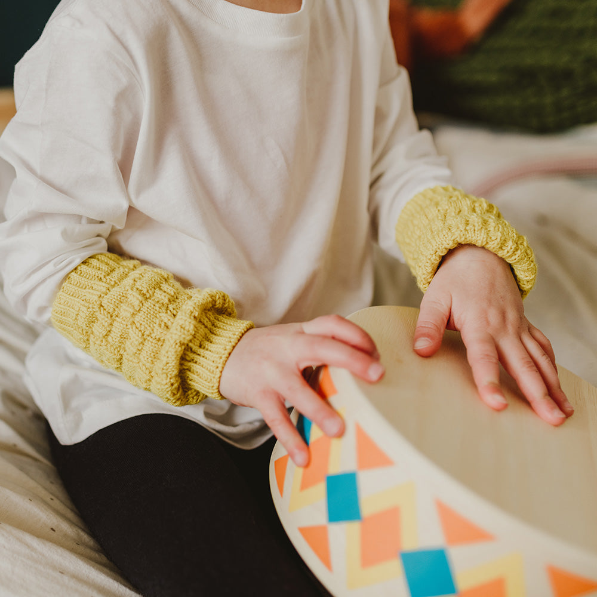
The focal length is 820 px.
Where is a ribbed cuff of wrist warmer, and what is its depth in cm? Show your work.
Pixel: (150, 326)
Edges: (62, 285), (225, 362)
Span in pixels = sqrt((225 - 62)^2 + (362 - 285)^2) = 180 px
True span: about 11.5 cm
Depth = focal length * true span / span in pixels = 820 * 11.5 / 180 = 52.4 cm
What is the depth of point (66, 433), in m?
0.58
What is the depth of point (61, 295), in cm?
53.7
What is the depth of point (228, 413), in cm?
59.8
